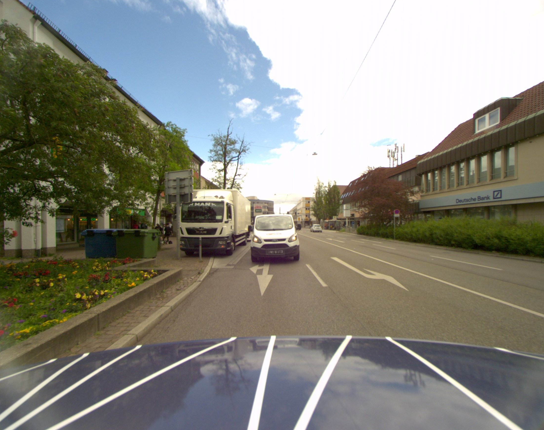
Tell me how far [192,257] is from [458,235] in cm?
1461

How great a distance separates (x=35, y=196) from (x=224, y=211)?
5.95 metres

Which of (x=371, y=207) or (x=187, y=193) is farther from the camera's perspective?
(x=371, y=207)

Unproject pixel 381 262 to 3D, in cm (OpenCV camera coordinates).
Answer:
(432, 190, 872)

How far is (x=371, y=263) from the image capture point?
8.68 m

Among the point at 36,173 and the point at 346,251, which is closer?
the point at 36,173

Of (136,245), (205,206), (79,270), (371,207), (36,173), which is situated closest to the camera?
(36,173)

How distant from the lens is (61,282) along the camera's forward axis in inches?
204

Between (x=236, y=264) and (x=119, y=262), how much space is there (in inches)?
164

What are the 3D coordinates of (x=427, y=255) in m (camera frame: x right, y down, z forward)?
(7.74, 2.05, 10.99)

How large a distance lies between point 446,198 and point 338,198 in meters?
33.8

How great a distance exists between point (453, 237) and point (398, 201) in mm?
8754

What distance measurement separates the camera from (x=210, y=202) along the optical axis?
407 inches

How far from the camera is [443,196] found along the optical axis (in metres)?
21.6

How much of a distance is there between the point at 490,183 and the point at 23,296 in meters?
25.2

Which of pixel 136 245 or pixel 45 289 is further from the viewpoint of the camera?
pixel 136 245

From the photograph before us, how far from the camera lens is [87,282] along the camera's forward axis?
5.48 metres

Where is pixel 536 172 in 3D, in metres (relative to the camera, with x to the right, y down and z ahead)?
(16.57, -2.65, 14.04)

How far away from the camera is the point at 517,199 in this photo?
14949 millimetres

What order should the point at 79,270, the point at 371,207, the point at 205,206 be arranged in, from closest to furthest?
the point at 79,270, the point at 205,206, the point at 371,207

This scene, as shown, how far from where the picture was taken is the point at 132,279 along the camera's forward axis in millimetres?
5476

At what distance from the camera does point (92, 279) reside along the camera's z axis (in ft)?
18.6

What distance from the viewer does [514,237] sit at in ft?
31.5
